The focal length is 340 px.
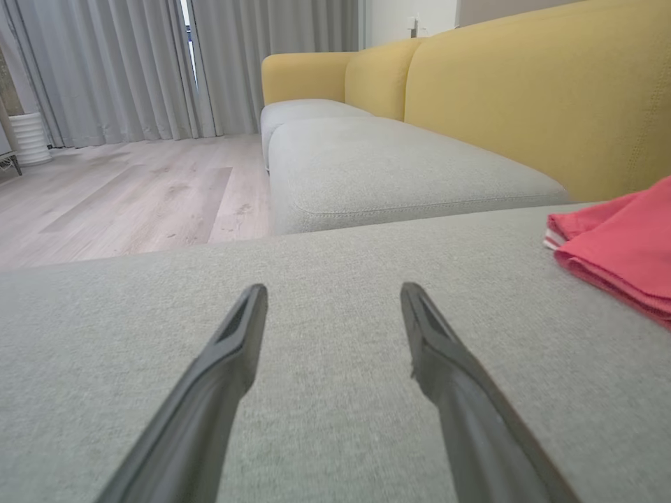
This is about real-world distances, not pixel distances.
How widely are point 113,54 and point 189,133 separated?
88.2cm

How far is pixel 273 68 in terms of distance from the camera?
248.3cm

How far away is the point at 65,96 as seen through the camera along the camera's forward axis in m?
3.020

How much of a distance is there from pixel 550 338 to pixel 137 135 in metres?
3.883

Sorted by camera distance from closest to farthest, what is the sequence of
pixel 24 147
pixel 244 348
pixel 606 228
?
pixel 244 348
pixel 606 228
pixel 24 147

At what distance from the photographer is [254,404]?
6.79 inches

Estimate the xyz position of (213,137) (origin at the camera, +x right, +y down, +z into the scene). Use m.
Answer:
(-1.166, -1.086, 3.280)

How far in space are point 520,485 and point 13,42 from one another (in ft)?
14.023

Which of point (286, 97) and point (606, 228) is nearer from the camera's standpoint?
point (606, 228)

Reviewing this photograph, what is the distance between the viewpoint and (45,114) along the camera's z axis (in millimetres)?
3039

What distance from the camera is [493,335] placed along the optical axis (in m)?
0.210

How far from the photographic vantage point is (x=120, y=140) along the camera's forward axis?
10.763 ft

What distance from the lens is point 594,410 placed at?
16.4 centimetres

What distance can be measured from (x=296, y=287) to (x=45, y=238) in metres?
1.514

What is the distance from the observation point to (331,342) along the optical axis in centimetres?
21.0

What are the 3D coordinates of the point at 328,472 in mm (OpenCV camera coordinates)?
(-3, 96, 142)

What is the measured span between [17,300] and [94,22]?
3.719 meters

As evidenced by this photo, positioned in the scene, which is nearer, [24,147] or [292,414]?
[292,414]

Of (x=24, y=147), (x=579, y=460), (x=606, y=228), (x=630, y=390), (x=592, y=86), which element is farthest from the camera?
(x=24, y=147)

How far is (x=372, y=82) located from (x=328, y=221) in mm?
1630

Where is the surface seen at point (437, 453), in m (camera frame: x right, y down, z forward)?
(0.046, 0.091, 0.148)

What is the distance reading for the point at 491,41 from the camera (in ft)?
3.067

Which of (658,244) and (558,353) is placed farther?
(658,244)
